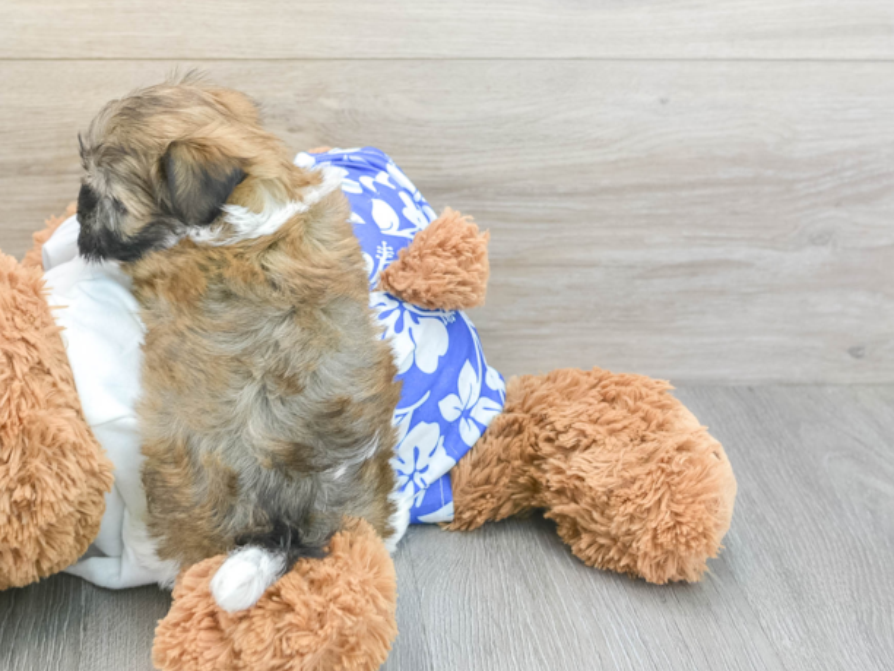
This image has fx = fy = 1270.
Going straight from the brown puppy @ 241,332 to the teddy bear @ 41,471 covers 10.0cm.
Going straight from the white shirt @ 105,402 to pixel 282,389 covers 7.6cm.
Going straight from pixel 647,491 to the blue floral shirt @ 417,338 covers 13.2cm.
